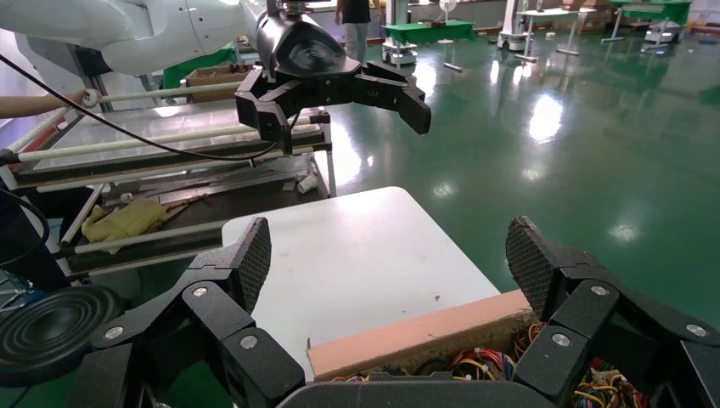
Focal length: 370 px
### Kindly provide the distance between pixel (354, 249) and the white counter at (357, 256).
2.7 centimetres

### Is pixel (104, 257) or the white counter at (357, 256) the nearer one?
the white counter at (357, 256)

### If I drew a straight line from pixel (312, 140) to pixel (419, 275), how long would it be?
74.9 centimetres

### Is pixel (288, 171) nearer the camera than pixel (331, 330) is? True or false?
false

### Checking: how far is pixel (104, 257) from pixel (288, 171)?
91.8 centimetres

